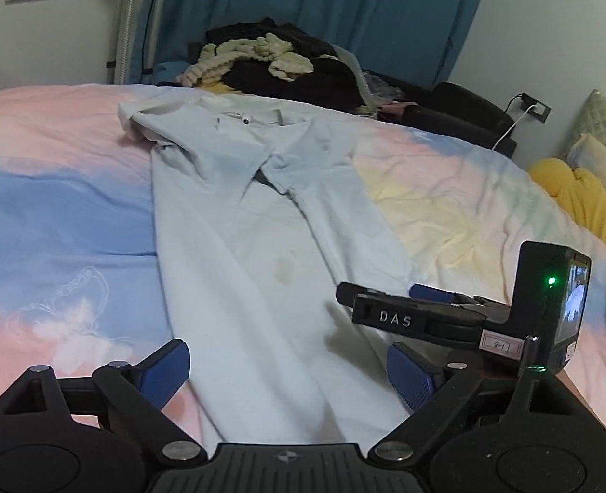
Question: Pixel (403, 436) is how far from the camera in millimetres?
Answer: Around 64 millimeters.

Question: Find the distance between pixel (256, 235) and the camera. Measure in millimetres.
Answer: Around 360 millimeters.

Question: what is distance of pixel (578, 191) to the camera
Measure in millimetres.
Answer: Around 922 millimeters.

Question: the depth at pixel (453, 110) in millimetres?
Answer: Around 1723 millimeters.

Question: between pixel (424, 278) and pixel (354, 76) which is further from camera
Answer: Pixel (354, 76).

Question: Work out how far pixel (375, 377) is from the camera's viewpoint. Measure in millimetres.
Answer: Around 265 millimeters.

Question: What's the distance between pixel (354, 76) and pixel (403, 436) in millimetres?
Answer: Around 1494 millimeters.

